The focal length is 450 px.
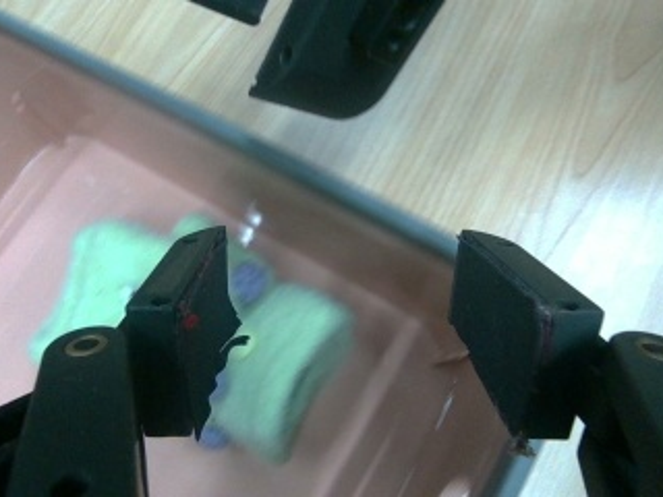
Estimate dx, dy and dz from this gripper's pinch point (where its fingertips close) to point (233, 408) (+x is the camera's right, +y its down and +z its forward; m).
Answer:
(-0.037, 0.050, 0.044)

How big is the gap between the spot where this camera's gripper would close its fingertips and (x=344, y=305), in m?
0.098

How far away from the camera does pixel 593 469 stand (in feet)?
0.227

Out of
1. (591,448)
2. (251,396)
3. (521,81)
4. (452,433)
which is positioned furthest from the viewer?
(521,81)

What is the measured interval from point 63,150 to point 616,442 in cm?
27.0

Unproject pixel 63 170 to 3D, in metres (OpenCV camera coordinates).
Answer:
(-0.148, -0.043, 0.236)

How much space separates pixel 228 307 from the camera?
99 mm

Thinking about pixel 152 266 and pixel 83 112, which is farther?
pixel 83 112

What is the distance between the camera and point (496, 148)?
0.756 feet

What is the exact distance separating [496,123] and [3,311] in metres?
0.269

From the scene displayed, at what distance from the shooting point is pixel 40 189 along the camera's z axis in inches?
9.21

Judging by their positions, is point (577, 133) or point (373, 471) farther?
point (577, 133)

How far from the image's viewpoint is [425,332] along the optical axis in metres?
0.205

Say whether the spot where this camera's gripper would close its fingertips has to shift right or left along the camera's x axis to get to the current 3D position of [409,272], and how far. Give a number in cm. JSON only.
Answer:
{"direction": "right", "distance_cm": 2.6}

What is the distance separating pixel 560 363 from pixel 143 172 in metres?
0.218

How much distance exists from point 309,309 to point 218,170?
0.065m

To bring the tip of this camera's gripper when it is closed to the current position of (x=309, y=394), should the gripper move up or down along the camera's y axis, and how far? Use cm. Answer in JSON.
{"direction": "down", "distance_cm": 4.5}

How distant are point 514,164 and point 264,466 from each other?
0.183 m

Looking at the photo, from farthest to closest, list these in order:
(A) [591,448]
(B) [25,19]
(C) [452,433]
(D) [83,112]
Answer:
(B) [25,19] → (D) [83,112] → (C) [452,433] → (A) [591,448]

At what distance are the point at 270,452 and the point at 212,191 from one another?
4.65 inches

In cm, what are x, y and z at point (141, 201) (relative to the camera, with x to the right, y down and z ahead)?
(-10.0, -2.5, 23.0)

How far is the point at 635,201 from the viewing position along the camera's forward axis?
219 millimetres

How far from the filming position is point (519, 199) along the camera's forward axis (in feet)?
0.729

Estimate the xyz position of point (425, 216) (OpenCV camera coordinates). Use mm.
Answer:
(45, -16, 222)

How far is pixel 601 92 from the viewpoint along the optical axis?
23.6 centimetres

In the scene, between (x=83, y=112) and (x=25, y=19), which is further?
(x=25, y=19)

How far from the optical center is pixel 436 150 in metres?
0.232
